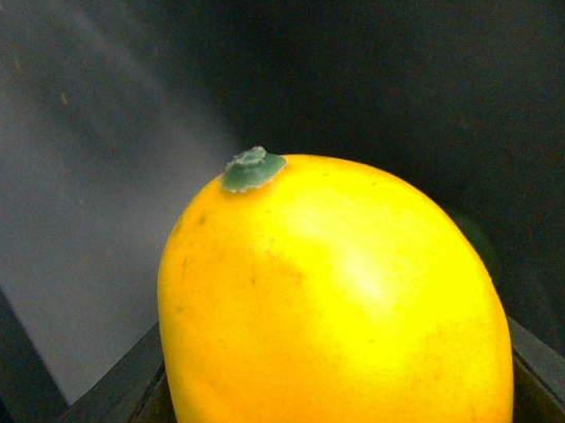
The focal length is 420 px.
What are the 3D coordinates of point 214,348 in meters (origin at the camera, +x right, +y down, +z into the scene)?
(-0.010, 0.020, 0.061)

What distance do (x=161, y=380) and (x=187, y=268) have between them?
21 mm

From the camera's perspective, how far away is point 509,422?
6.8 cm

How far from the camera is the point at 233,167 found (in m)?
0.069

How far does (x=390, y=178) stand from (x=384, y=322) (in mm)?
28

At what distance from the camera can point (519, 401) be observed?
7.4 centimetres

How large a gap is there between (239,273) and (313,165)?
2.3 centimetres

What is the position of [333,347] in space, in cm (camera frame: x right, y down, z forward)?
(0.7, 1.8, 5.6)

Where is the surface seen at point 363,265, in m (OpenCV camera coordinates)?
(0.012, 0.008, 0.059)

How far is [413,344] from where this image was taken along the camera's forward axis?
0.057 meters

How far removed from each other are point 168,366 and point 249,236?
28mm

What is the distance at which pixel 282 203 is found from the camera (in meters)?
0.063

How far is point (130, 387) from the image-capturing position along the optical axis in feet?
0.222

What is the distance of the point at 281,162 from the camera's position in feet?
0.232

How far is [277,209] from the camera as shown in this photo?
2.47 inches

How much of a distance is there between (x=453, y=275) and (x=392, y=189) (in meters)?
0.017

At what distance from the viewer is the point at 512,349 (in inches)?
2.93
